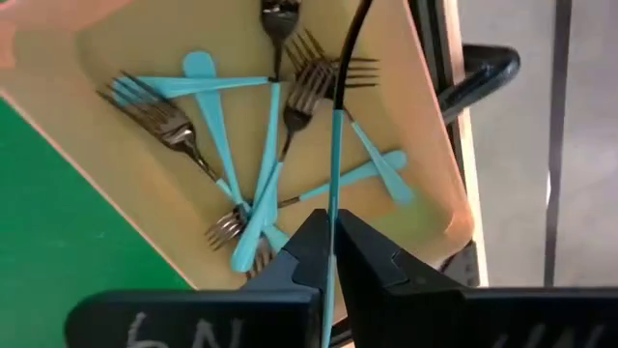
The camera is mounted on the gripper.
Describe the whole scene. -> A black gripper is over a tan bin, with a light blue-handled utensil between its fingers. Several metal forks with matching handles lie jumbled in the bin. A green surface is visible on the left, and a grey surface and a black handle-like part are on the right.
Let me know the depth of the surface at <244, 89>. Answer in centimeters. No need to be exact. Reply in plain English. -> Measured from the camera, the surface at <244, 89> is 22 cm away.
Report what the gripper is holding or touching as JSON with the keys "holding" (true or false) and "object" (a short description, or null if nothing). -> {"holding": true, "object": "utensil with a light blue handle and a dark metal neck"}
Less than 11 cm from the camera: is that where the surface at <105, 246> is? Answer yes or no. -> No.
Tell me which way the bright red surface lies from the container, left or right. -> The surface beside the container is green, not red, and it lies to the left.
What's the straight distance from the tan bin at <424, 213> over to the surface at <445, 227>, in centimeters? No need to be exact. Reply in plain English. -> The estimated distance from the surface at <445, 227> to the tan bin at <424, 213> is 2 cm.
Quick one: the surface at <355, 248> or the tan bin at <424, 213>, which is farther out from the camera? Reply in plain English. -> As for the tan bin at <424, 213> and the surface at <355, 248>, the farther away is the tan bin at <424, 213>.
